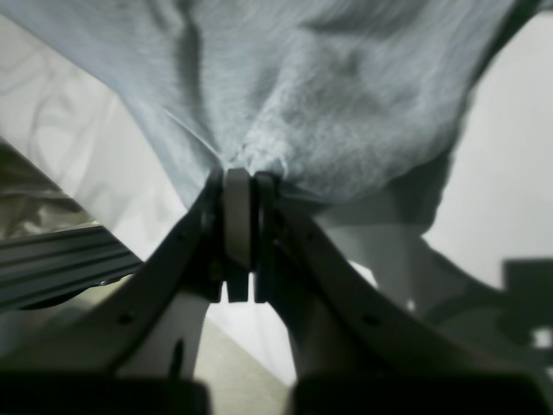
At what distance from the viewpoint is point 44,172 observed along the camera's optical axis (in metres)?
0.38

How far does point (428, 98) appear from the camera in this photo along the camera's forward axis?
0.611ft

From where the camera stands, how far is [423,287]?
227 millimetres

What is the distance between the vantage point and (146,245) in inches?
12.78

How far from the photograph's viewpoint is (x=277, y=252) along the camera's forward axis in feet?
0.30

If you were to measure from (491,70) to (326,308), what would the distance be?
218mm

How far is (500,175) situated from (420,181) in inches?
1.76

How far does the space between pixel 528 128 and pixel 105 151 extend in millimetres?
374

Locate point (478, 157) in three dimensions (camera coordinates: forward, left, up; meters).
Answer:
(0.216, -0.129, 0.032)

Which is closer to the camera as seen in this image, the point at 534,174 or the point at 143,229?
the point at 534,174

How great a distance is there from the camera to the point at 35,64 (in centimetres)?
38.0

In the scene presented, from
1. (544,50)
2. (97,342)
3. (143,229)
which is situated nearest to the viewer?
(97,342)

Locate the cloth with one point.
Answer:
(279, 87)

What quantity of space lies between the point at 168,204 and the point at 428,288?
23.7 cm

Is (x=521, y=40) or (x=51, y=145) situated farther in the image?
(x=51, y=145)

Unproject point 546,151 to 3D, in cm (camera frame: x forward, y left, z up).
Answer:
(20.6, -16.1, 3.3)

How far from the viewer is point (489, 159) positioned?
21.5 cm

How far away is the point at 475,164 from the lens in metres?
0.22
